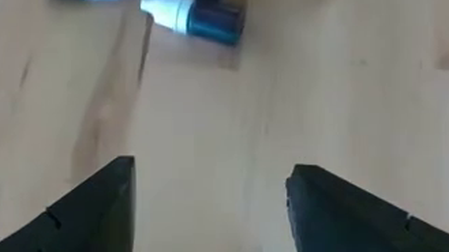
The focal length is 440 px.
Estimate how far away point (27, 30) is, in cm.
21.7
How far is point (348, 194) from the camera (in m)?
0.09
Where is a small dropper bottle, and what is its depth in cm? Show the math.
Pixel: (206, 19)
Endpoints: (141, 3), (241, 28)
Apparent size = √((241 - 141)² + (28 - 3)²) = 103 px
Actual size ≈ 4.9 cm
Depth = focal length · actual size / apparent size = 440 · 4.9 / 103 = 20.9 cm
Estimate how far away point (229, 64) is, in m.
0.20
